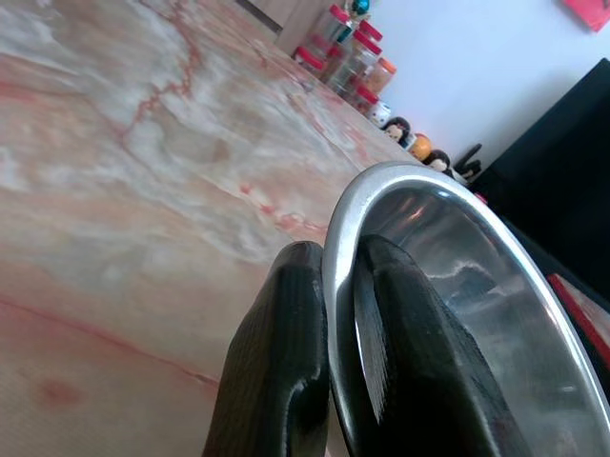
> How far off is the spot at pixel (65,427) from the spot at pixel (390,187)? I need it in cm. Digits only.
12.6
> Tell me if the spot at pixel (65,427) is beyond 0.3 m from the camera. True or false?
false
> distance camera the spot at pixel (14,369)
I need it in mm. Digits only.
125
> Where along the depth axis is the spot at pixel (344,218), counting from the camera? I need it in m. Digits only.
0.093
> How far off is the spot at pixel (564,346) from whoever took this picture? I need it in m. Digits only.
0.152
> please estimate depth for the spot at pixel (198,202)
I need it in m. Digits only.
0.250
